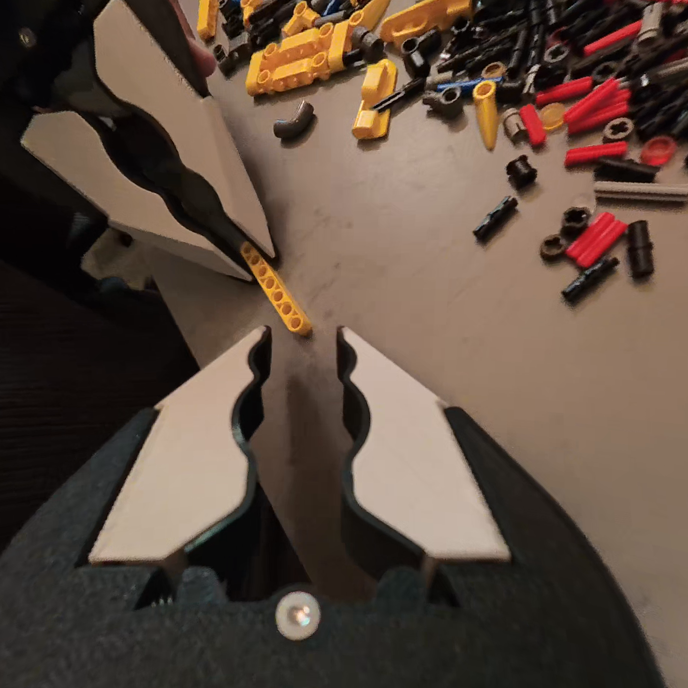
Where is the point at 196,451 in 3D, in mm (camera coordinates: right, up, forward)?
(-32, -23, 78)

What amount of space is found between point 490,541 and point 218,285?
6.53 inches

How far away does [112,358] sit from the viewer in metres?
0.245

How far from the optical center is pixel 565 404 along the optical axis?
0.406 feet

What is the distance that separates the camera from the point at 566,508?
116mm

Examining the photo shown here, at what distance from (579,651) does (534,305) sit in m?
0.102

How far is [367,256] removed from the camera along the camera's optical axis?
0.539ft

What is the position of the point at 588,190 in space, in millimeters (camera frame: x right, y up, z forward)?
(78, 49, 139)

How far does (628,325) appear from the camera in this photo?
124mm

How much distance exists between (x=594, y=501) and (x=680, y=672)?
0.135 feet

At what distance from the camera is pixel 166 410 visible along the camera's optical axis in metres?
0.089

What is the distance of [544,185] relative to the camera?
0.475 feet

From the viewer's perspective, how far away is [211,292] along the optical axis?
0.632ft

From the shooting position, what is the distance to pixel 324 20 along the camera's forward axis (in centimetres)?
20.1

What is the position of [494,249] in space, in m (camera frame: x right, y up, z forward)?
(0.051, 0.032, 0.145)

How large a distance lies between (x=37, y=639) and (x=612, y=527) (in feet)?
0.433
